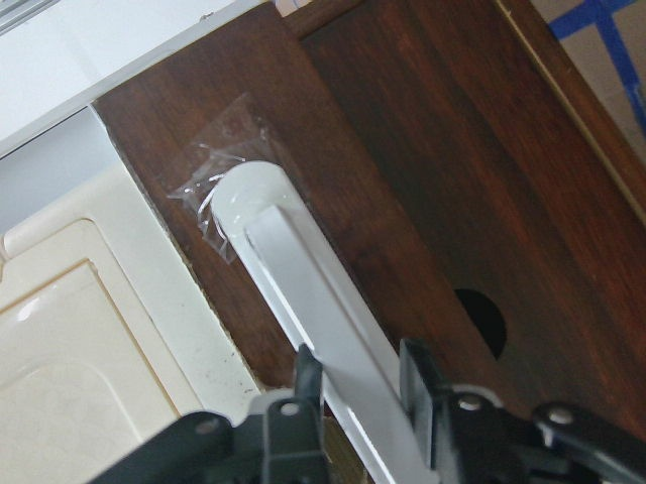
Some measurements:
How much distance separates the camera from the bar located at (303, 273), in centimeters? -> roughly 14.9 cm
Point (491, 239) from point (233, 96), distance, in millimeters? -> roughly 131 mm
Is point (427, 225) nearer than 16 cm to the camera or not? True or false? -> false
